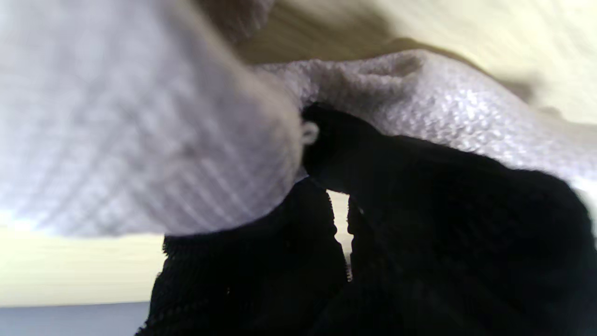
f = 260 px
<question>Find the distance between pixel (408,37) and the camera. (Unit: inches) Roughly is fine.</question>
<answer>3</answer>
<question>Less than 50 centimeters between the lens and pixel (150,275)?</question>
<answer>yes</answer>
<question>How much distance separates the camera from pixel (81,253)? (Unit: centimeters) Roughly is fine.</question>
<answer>19</answer>
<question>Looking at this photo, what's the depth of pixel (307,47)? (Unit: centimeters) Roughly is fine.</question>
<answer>8</answer>
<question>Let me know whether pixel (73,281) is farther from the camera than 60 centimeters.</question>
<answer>no</answer>
